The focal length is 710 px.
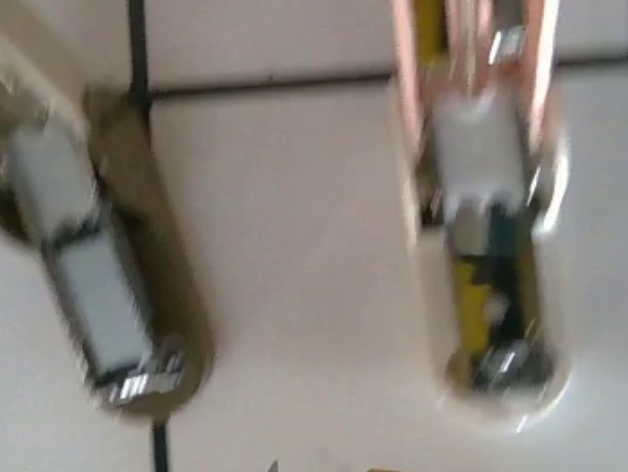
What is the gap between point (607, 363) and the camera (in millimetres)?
138

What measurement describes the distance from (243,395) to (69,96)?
0.069 m

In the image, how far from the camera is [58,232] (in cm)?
13.2

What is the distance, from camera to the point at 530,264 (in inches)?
4.80

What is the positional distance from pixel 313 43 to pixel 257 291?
5.2 centimetres

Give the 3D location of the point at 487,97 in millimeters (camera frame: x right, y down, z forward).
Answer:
(28, -22, 115)

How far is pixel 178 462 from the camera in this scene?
0.494ft

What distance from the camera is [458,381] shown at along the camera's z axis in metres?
0.131

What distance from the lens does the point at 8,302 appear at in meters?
0.155

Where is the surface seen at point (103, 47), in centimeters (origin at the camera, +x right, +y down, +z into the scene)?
(-4.5, -4.0, 15.0)

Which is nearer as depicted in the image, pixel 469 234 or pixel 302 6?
pixel 469 234

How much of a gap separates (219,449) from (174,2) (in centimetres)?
9.4

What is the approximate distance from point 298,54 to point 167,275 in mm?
52

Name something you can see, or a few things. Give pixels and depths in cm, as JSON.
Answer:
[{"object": "beige stapler", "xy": [94, 289], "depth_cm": 13.3}, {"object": "pink stapler", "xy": [488, 237], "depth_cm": 12.2}]

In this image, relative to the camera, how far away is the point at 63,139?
12.8 centimetres

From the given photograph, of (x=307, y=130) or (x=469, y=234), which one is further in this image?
(x=307, y=130)

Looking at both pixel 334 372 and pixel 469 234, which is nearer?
pixel 469 234

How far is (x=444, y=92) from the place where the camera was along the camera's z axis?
0.375ft
